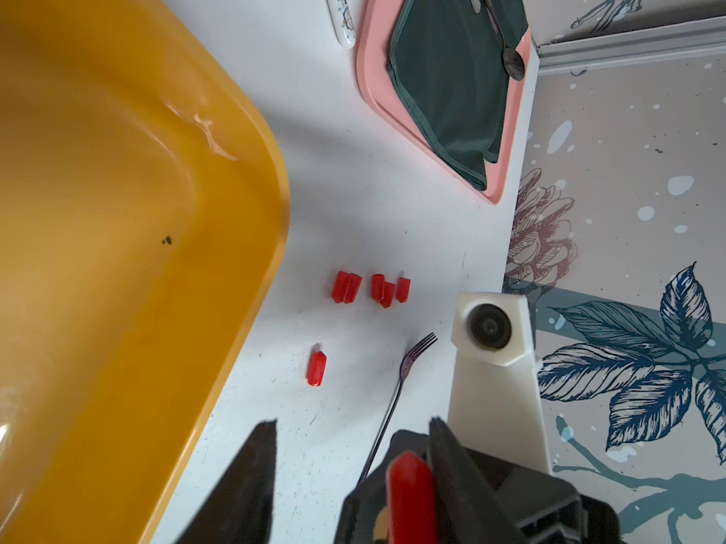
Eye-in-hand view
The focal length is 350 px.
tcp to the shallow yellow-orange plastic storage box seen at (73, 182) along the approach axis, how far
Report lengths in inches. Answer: 3.1 inches
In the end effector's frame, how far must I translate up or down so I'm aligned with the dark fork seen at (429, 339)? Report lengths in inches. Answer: 8.3 inches down
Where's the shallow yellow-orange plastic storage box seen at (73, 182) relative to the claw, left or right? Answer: Left
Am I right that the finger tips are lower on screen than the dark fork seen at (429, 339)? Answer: Yes
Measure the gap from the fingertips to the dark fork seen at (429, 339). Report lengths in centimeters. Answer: 35.2 centimeters
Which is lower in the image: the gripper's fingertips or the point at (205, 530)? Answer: The point at (205, 530)
